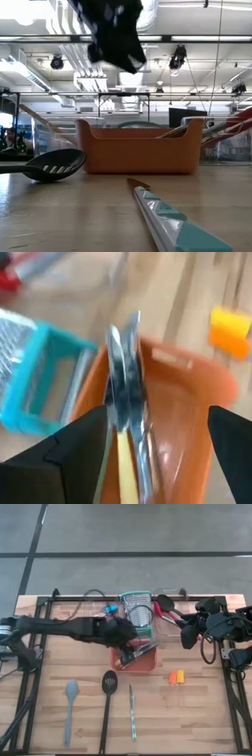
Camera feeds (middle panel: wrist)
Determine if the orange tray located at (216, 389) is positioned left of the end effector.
No
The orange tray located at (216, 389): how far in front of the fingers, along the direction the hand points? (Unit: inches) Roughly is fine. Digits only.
5
